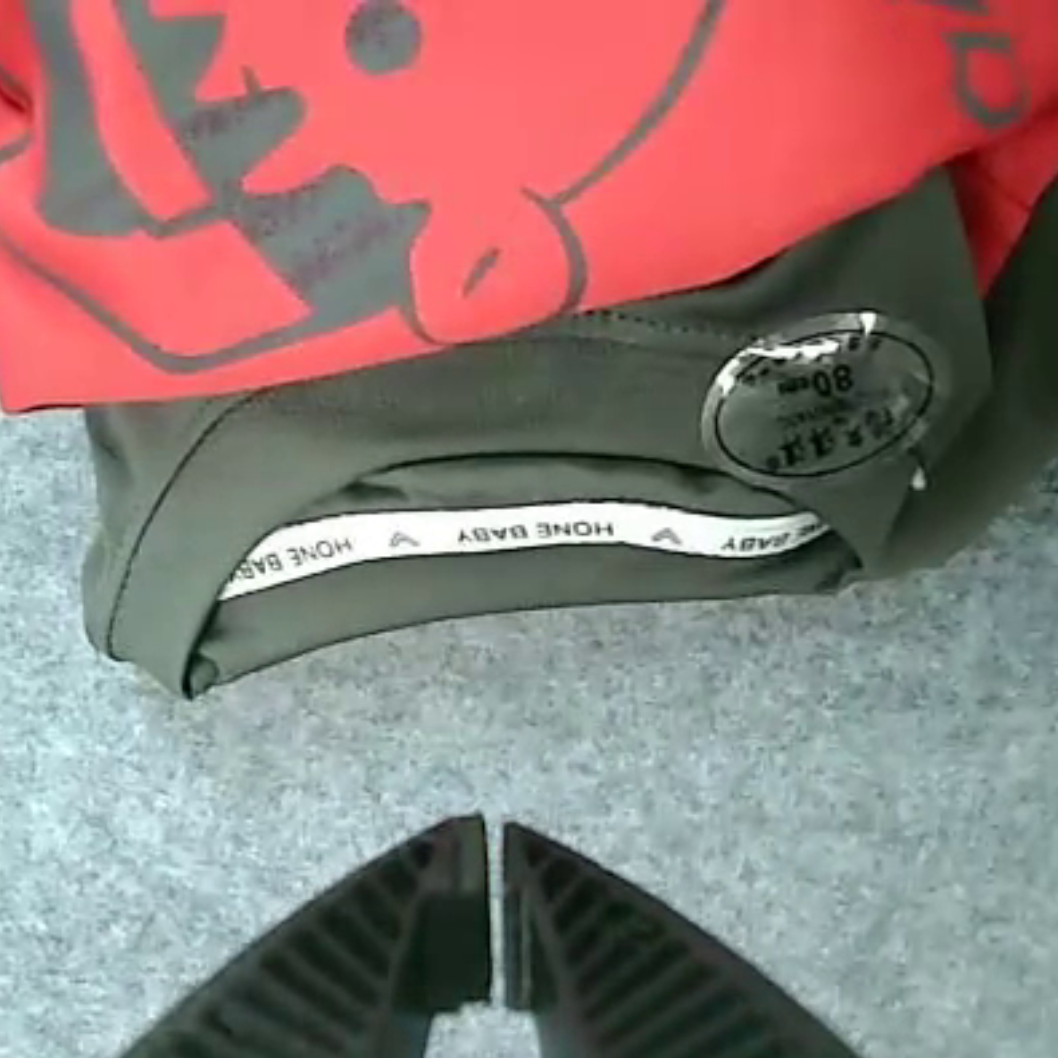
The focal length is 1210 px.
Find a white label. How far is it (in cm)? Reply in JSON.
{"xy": [301, 550], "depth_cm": 20.5}
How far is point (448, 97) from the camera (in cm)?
16.1
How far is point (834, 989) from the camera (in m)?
0.244
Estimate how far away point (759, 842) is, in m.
0.239
